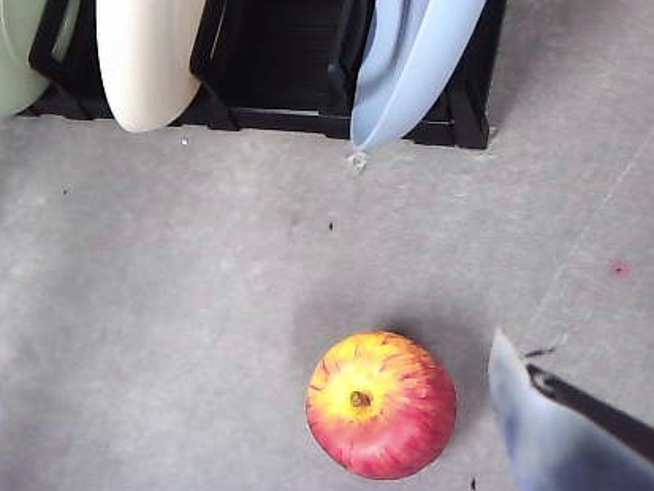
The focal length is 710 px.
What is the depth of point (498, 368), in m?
0.111
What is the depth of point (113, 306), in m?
0.493
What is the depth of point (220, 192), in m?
0.483
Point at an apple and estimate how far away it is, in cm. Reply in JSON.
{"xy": [382, 398], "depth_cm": 33.8}
